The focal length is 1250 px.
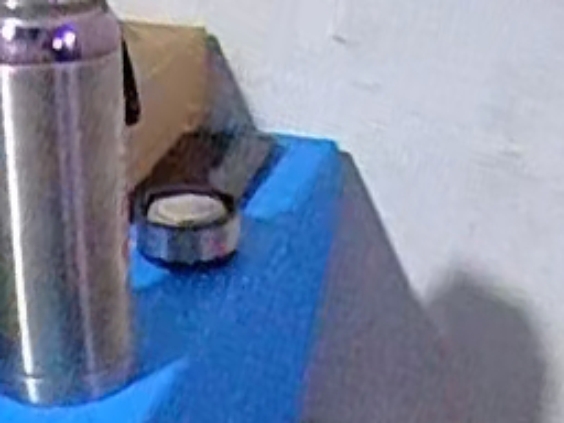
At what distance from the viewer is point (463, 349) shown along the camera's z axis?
111.8 centimetres

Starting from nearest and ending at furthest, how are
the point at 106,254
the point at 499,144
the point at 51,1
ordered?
the point at 51,1
the point at 106,254
the point at 499,144

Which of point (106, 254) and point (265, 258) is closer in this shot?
point (106, 254)

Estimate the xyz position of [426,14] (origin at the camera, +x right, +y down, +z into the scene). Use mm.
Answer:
(110, -150, 969)

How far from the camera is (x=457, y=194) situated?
1.079 metres

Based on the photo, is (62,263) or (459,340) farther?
(459,340)

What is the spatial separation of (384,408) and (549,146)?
0.948 ft

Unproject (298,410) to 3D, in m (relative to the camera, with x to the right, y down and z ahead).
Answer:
(0.014, 0.172, 1.075)

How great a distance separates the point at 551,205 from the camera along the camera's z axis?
103.3 centimetres

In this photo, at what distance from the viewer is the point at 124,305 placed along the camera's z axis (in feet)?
2.210

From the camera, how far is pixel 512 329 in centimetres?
111.9

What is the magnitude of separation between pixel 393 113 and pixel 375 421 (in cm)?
27.4

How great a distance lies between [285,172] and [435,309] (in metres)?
0.193

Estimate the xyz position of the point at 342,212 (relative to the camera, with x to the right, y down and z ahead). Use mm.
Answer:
(50, 1, 1044)

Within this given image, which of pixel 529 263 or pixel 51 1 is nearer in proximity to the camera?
pixel 51 1

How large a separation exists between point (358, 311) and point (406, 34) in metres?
0.238

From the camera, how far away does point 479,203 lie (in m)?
1.070

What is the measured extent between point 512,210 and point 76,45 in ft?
1.775

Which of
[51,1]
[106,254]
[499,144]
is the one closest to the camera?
[51,1]

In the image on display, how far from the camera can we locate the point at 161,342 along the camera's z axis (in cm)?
100.3

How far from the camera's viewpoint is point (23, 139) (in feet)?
1.993

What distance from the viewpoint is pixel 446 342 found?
3.637 feet
